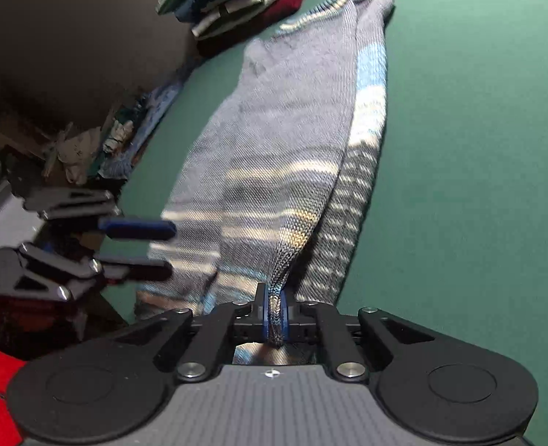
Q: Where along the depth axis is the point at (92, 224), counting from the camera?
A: Depth: 17 centimeters.
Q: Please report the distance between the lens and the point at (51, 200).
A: Roughly 17 centimeters from the viewpoint.
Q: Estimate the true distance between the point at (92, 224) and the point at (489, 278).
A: Somewhere around 26 centimeters.
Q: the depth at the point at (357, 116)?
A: The depth is 19 centimeters.
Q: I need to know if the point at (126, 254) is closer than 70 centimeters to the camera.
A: Yep.
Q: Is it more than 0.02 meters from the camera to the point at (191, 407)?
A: Yep.
